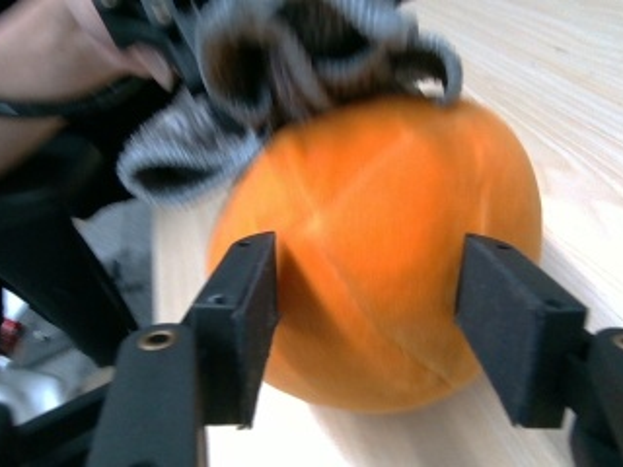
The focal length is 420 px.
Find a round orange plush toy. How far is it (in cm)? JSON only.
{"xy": [370, 185], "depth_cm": 9.7}
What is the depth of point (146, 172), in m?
0.139
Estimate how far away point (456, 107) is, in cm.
12.7
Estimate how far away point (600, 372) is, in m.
0.062
